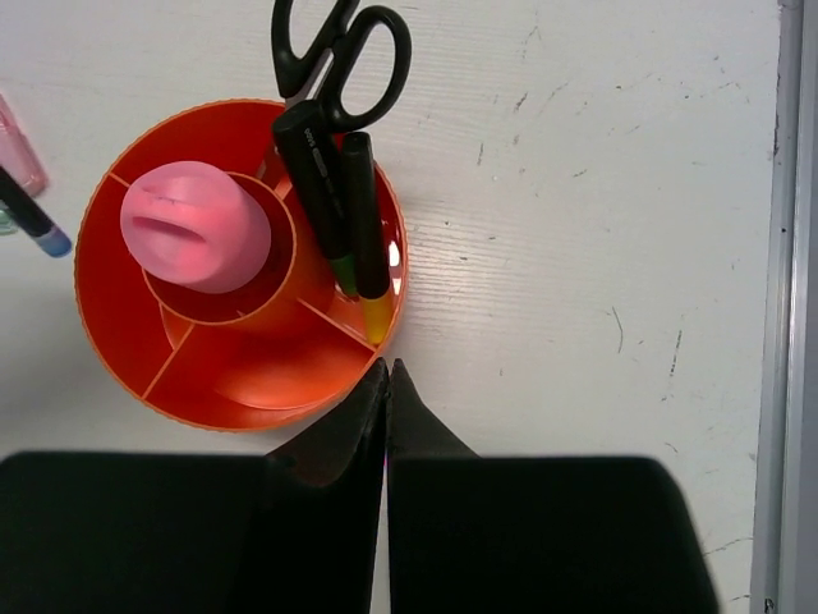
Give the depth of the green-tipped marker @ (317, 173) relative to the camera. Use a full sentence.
Along the camera's viewing axis, the green-tipped marker @ (317, 173) is 8.3 in out.

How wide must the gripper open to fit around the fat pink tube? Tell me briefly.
Edge to edge, the fat pink tube spans 2.0 in.

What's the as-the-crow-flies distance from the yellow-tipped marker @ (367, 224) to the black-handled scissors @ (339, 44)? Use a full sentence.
Measured point to point, the yellow-tipped marker @ (367, 224) and the black-handled scissors are 2.9 in apart.

